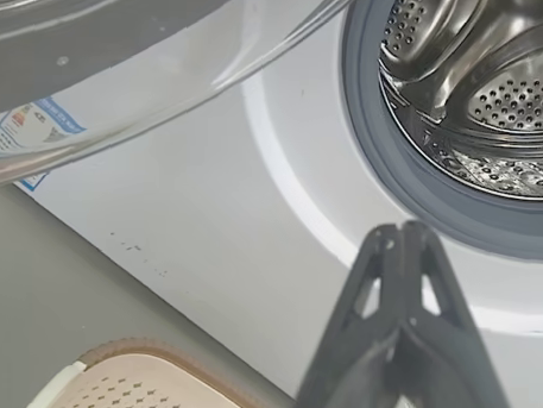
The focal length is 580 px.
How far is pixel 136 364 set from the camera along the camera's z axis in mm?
489

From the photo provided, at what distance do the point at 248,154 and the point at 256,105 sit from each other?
4.3 cm

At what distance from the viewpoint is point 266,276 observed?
1.945 ft

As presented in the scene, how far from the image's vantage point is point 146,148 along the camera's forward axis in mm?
548

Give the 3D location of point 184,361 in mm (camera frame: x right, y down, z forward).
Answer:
(-67, 125, 495)

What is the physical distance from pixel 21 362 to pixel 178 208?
0.619 feet

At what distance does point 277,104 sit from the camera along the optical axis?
0.502 m

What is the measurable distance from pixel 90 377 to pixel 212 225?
0.171 m

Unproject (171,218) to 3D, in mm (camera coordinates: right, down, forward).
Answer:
(-91, 14, 590)

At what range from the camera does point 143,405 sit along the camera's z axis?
0.528 meters

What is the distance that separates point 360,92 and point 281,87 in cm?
6.6

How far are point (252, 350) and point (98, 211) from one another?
21.6 cm

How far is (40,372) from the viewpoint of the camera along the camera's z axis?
578 millimetres

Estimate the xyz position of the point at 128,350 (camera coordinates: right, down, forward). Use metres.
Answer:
(-0.102, 0.108, 0.465)

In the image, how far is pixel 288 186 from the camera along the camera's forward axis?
531 millimetres

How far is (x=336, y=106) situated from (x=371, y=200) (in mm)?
91

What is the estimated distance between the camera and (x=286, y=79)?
19.16 inches

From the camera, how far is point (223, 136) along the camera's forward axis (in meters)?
0.515
